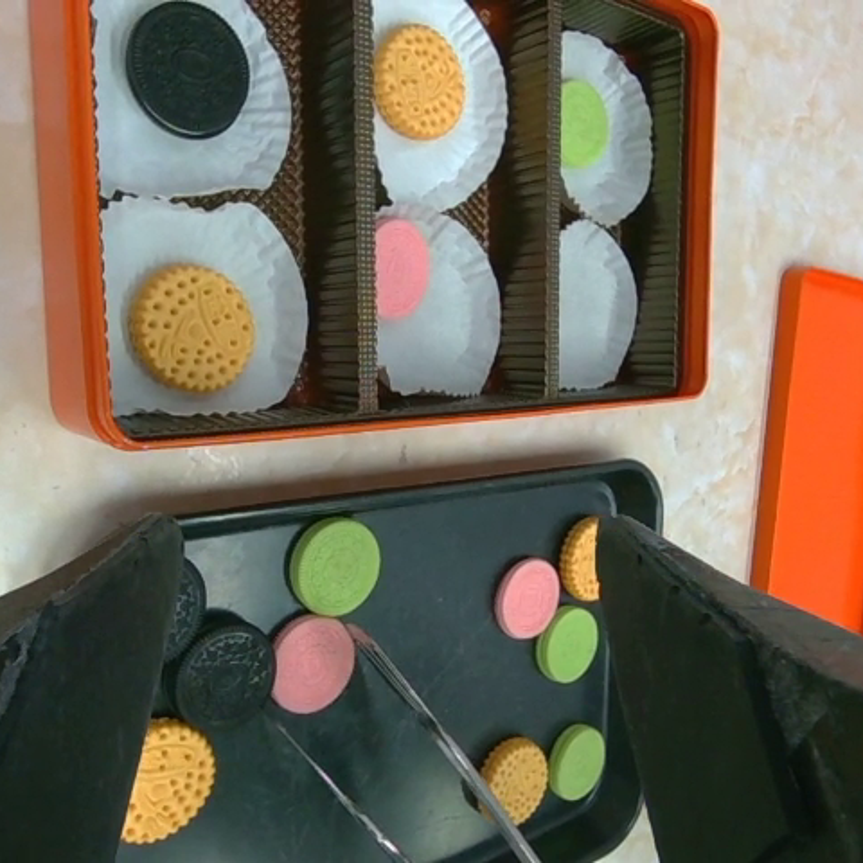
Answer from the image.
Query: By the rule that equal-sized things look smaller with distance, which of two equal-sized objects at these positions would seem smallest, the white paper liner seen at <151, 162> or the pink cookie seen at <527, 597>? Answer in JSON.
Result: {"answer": "the pink cookie"}
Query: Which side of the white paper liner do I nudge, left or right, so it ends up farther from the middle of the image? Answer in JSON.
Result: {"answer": "right"}
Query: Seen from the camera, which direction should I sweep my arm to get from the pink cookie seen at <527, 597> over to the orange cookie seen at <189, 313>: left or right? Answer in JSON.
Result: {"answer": "left"}
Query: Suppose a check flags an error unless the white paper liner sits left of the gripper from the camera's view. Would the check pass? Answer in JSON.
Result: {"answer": "yes"}
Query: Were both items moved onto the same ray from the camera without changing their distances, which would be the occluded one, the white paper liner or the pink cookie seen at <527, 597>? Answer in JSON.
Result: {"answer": "the pink cookie"}
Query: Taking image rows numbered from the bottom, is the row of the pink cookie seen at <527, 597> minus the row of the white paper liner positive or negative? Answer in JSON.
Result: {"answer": "negative"}
